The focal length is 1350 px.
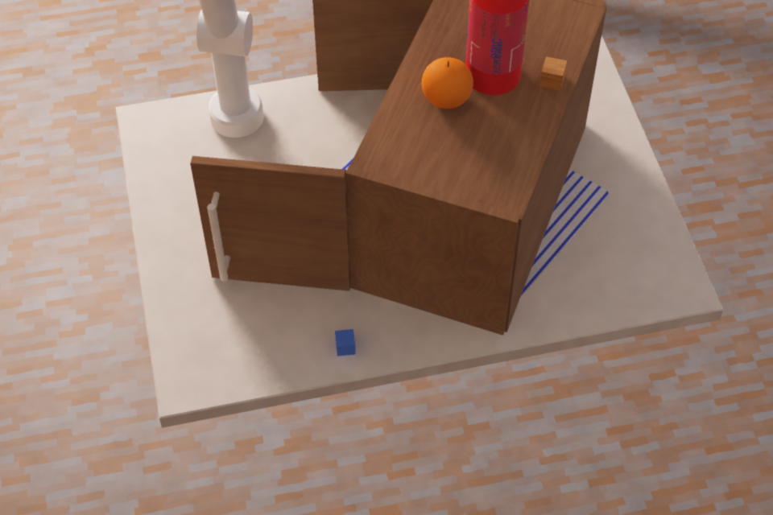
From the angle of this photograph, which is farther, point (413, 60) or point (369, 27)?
point (369, 27)

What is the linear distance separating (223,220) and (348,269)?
0.192 meters

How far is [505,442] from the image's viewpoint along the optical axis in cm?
272.9

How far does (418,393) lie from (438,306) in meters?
0.918

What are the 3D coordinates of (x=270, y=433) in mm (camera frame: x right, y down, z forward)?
(-237, 359, 2744)

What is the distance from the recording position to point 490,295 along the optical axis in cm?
183.5

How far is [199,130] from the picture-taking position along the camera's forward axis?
2.126 meters

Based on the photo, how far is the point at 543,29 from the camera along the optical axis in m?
1.886

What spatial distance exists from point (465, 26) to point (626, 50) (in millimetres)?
1573

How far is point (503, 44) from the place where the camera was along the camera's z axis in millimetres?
1737

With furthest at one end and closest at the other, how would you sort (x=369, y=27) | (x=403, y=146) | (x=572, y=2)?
(x=369, y=27) > (x=572, y=2) > (x=403, y=146)

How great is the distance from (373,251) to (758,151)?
161.7cm

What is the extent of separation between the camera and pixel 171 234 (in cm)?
200.7

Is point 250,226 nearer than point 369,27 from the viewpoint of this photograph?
Yes

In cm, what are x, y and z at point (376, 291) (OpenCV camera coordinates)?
(-1.4, 4.9, 193.2)

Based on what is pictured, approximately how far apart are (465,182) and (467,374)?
115.2 centimetres

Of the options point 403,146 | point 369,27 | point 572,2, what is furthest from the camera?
point 369,27

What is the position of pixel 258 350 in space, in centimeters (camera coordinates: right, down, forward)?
(-17.9, 13.1, 188.8)

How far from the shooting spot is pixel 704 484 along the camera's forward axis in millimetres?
2674

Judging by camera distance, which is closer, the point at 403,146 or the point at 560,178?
the point at 403,146

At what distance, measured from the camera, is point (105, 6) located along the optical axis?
11.383 feet

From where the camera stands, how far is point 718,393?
2.794 metres

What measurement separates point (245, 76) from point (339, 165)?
0.198 metres
